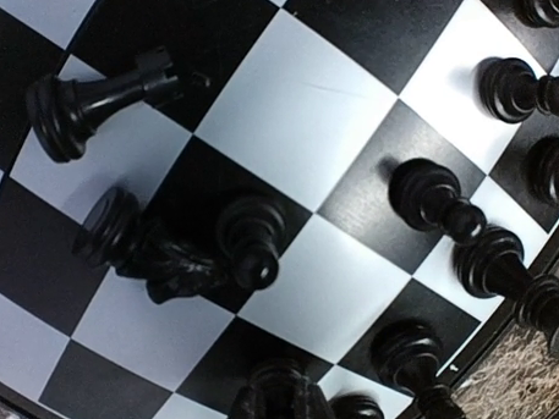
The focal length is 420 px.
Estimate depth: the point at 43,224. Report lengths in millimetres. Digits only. 87
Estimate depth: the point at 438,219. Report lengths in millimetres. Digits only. 81
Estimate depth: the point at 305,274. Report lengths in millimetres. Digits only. 97
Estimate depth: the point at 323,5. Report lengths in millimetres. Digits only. 78
